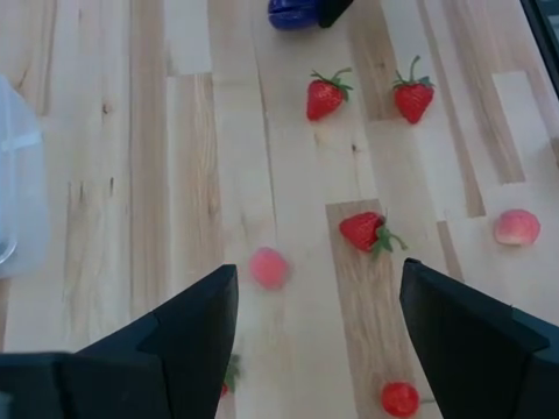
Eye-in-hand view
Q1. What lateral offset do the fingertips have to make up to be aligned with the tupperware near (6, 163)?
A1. Left 19.7 centimeters.

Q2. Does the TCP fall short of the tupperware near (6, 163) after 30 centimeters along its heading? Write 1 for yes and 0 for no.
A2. 0

